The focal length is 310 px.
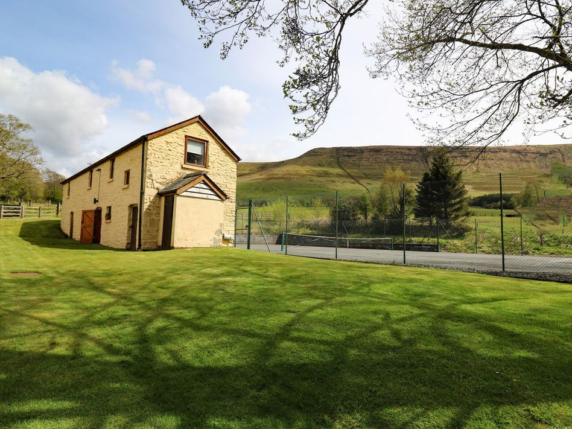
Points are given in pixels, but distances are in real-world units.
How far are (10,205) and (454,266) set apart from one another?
50657mm

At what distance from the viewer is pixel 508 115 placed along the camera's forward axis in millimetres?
9195

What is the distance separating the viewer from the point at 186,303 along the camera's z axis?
5.99m

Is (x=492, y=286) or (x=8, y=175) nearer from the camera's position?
(x=492, y=286)

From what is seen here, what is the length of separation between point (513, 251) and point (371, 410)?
934 inches

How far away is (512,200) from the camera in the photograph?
14640mm

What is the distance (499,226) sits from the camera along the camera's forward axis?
19356mm

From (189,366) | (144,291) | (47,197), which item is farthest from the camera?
(47,197)

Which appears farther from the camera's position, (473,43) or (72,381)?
(473,43)

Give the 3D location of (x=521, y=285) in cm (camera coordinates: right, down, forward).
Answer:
(605, 181, 810)

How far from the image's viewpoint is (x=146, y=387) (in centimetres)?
310

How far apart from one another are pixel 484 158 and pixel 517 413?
806 centimetres

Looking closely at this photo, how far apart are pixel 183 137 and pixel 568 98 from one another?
57.8 feet

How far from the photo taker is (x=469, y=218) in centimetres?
2428

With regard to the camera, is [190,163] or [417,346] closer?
[417,346]

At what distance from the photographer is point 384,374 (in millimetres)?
3272

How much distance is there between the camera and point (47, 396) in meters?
2.95

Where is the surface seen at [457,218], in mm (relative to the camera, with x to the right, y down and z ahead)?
(14058, 343, 25764)

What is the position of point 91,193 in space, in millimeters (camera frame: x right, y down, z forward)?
(-15492, -1635, 24895)

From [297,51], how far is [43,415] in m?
6.69

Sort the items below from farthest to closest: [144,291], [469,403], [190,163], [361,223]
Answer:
[361,223]
[190,163]
[144,291]
[469,403]

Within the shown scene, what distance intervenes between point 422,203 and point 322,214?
9.98 metres

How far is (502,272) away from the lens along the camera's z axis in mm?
10331
